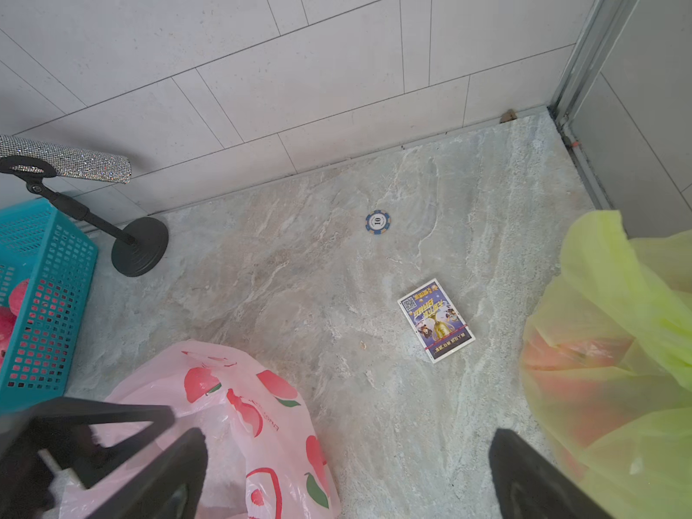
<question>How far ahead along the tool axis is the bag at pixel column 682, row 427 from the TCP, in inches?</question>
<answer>2.2 in</answer>
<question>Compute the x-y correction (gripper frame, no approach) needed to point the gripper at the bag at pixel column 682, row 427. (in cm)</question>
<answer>19.7 cm to the right / 6.4 cm down</answer>
